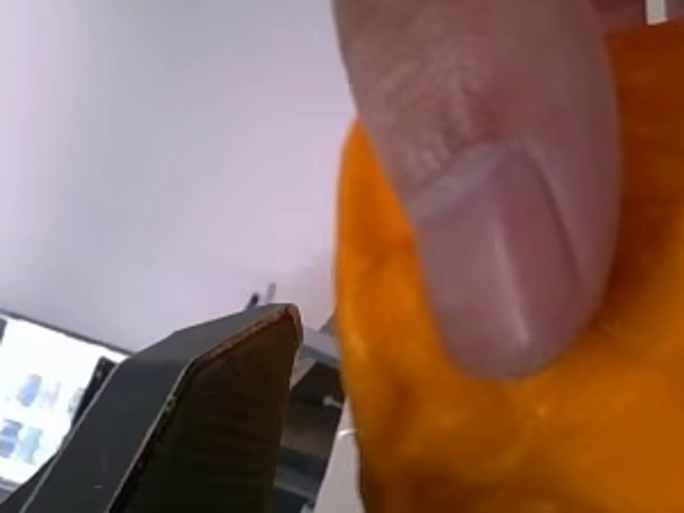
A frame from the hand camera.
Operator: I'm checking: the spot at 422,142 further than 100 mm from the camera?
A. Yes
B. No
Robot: B
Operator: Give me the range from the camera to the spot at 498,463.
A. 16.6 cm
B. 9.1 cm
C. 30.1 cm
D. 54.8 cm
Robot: B
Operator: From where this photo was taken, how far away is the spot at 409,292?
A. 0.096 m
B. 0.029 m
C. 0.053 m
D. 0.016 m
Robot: A
